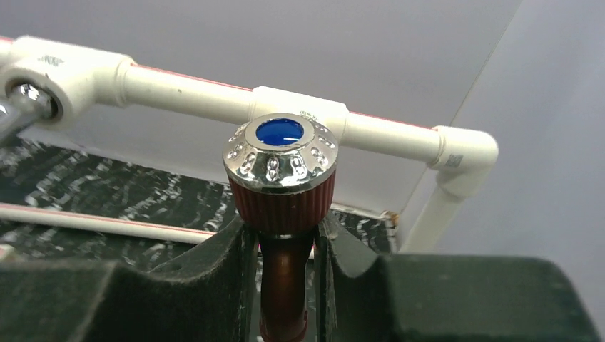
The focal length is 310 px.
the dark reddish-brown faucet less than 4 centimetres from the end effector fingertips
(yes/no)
no

